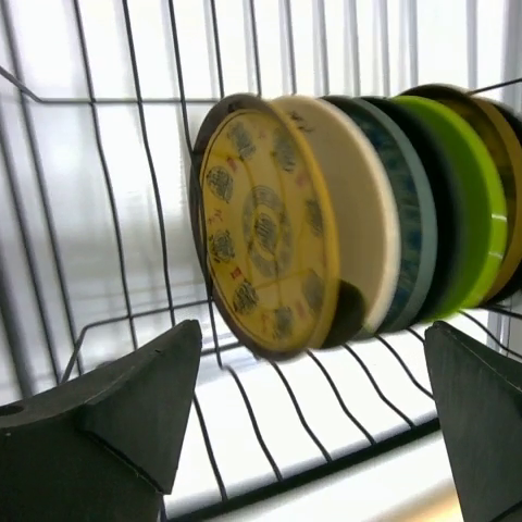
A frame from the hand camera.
To reach the green plate at (483,209), the hand has to go right.
The axial distance from the jaws to the green plate at (483,209) is 3.5 in.
Right now, the rack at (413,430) is 4.7 in from the gripper tips.
